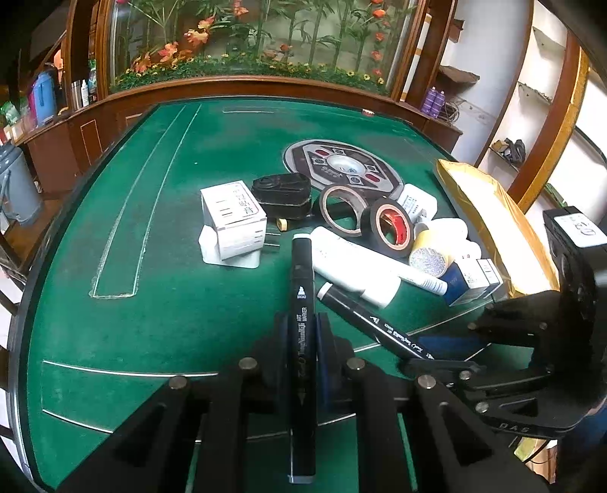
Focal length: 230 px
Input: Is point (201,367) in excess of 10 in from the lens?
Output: no
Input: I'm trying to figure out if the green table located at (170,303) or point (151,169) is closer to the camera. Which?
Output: green table located at (170,303)
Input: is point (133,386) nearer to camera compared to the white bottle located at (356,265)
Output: yes
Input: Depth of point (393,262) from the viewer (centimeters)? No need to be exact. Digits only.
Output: 20
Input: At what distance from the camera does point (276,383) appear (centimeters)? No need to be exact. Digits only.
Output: 7
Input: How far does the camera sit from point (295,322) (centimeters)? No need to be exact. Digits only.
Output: 12
